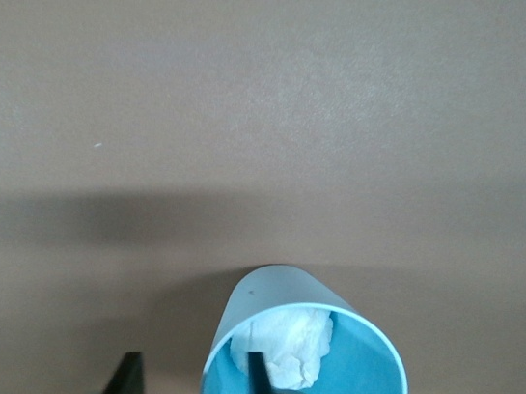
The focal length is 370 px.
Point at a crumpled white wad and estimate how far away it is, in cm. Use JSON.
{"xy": [294, 346], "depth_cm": 18.3}
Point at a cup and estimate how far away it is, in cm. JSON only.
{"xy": [358, 372], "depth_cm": 16.2}
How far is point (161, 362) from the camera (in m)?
0.224
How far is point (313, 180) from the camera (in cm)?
19.7
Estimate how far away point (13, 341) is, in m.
0.225
